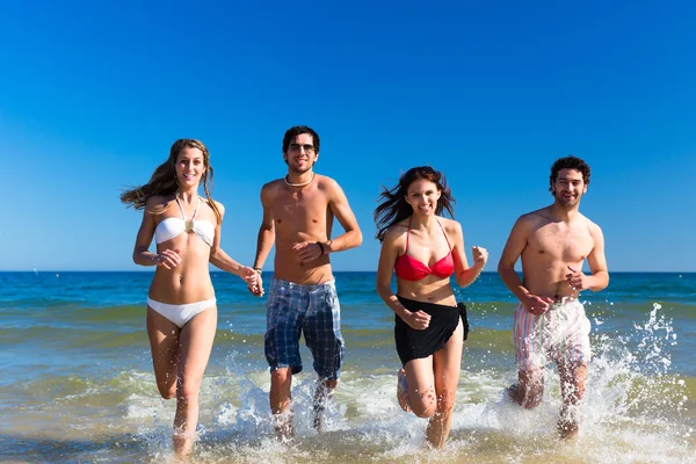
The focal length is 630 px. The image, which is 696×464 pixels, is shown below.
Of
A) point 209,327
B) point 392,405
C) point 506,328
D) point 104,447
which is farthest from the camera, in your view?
point 506,328

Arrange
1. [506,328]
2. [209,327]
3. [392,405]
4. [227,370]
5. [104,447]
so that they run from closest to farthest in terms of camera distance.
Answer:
1. [209,327]
2. [104,447]
3. [392,405]
4. [227,370]
5. [506,328]

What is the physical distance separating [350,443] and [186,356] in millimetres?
1754

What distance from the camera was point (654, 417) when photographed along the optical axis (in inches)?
267

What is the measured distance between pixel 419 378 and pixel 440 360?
26cm

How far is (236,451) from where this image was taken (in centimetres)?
521

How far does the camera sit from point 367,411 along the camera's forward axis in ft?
24.8

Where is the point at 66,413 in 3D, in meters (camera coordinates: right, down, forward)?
(-3.13, 2.02, 7.04)

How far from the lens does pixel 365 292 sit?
3353 cm

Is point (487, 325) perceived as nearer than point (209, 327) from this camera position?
No

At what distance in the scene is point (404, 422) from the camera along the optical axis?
19.2 feet

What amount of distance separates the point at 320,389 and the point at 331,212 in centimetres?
155

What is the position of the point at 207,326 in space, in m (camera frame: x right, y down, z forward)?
(-1.04, 0.70, 4.68)

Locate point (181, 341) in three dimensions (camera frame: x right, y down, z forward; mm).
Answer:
(-1224, 806, 4656)

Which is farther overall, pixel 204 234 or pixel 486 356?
pixel 486 356

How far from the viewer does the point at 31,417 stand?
6805 millimetres

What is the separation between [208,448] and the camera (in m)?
5.26

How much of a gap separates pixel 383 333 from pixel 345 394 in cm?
566

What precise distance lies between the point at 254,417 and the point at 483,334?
336 inches

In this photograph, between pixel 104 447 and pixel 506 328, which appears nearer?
pixel 104 447

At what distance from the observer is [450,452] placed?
5047 millimetres

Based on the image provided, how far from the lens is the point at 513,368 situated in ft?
32.8

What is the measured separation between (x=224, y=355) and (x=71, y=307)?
37.4 feet
